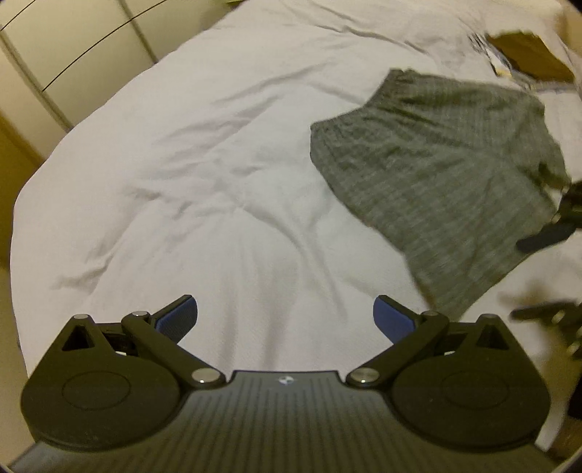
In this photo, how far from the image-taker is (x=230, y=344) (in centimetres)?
28.1

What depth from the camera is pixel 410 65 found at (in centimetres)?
48.0

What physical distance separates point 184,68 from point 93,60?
1.506m

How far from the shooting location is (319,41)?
587 mm

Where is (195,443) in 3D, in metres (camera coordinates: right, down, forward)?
(-0.019, 0.040, 0.040)

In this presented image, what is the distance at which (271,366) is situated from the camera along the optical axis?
26.3 cm

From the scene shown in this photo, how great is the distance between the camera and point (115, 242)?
381mm

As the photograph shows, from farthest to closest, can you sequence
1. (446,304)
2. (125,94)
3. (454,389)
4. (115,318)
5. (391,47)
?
(125,94) > (391,47) > (115,318) > (446,304) > (454,389)

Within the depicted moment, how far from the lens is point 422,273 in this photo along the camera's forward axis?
27.3cm

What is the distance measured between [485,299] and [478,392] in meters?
0.263

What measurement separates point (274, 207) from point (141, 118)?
0.455 meters

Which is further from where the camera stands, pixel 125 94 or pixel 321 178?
pixel 125 94

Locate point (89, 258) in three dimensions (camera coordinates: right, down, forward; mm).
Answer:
(-343, 39, 373)

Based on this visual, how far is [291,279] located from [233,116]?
33.6 cm

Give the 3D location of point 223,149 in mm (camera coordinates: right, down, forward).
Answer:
(-115, -144, 437)

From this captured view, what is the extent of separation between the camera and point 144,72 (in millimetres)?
763

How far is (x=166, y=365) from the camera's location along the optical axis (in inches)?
2.54

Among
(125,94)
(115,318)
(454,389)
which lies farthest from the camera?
(125,94)

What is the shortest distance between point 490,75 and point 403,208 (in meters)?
0.488

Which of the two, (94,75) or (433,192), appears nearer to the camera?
(433,192)

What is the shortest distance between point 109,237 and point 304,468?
46.7 centimetres

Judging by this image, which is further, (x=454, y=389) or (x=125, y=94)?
(x=125, y=94)

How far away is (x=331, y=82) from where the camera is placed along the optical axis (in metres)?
0.484
